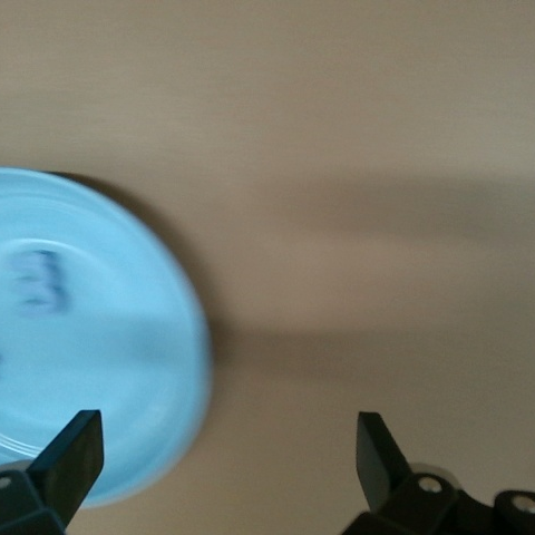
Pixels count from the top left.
Q: lateral offset of the blue plate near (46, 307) from the end effector's fingertips.
A) right 0.111 m
B) left 0.111 m
Answer:
B)
Would the blue plate remain out ahead of the end effector after it moves 0.1 m forward?
A) Yes
B) No
Answer:
B)
